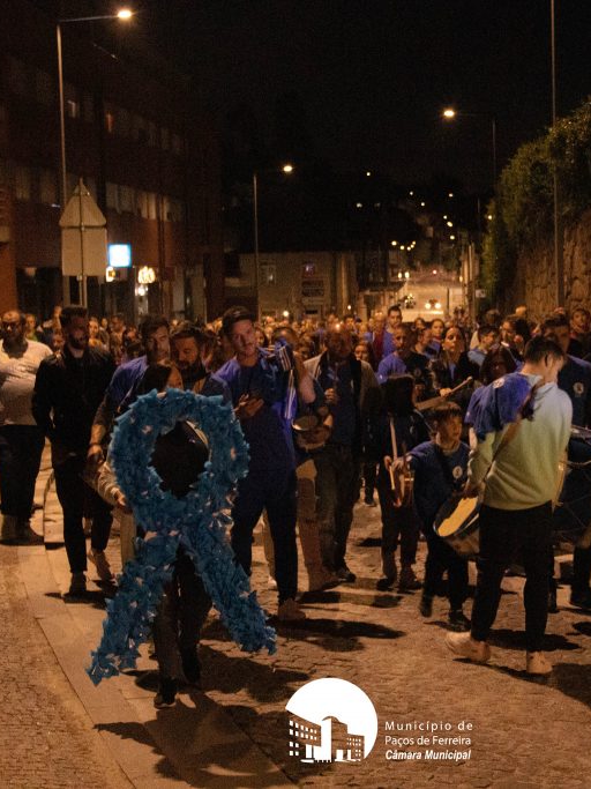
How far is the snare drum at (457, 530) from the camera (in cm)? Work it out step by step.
Opposite edges: (463, 496), (463, 556)
Real span ≈ 34.9 cm
Span in the image = 556 − 496 = 60 px
Focal length ≈ 1400 px
Distance from the camera = focal length × real span / span in the image = 1400 × 34.9 / 60 = 814.3 cm
